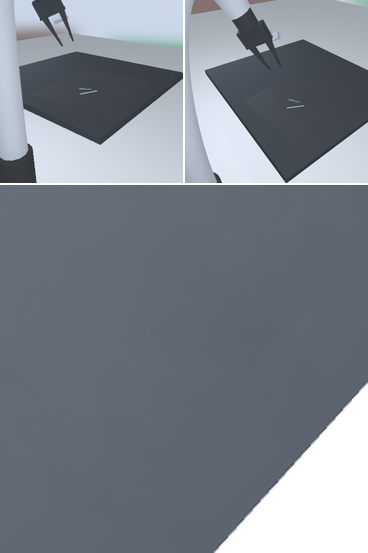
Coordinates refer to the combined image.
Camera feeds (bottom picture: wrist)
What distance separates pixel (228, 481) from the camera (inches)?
Approximately 15.7in.

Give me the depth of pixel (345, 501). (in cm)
Roughly 155.8cm.

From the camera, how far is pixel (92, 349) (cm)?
Estimated at 33.0cm.

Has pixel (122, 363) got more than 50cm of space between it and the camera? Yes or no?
No.

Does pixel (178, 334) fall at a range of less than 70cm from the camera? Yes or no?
Yes.

